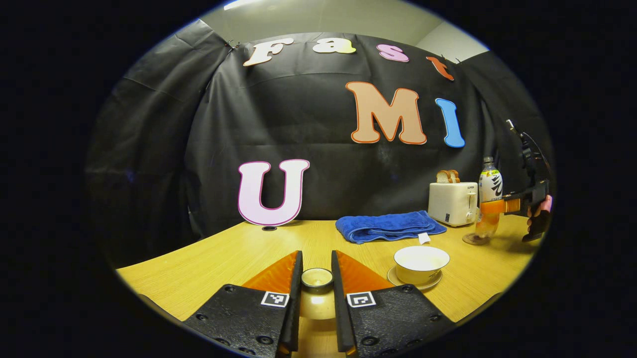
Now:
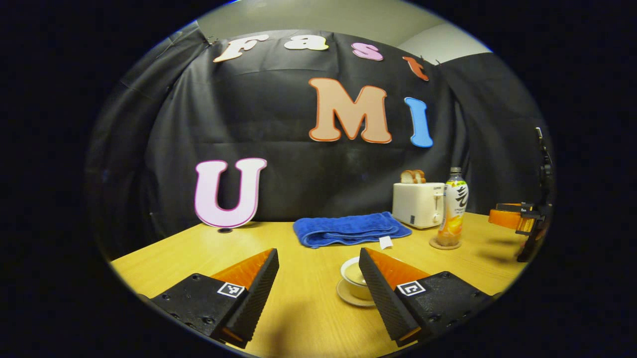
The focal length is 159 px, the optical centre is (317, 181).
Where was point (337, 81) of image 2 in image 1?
[371, 85]
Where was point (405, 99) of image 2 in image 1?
[436, 100]
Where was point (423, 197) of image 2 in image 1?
[458, 196]
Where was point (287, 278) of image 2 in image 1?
hidden
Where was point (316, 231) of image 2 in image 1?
[361, 228]
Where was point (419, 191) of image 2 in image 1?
[453, 190]
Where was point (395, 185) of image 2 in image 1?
[431, 184]
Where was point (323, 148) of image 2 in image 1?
[363, 149]
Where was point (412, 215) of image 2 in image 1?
[447, 213]
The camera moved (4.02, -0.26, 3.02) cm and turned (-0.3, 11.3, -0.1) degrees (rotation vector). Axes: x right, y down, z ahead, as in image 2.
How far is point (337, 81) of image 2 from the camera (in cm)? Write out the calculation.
Same point in image 1: (371, 85)
Lens distortion: too large to triangulate
Depth by eye ≈ 55.0 cm
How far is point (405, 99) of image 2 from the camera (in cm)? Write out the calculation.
Same point in image 1: (436, 100)
Lens distortion: too large to triangulate
Depth by eye ≈ 59.8 cm
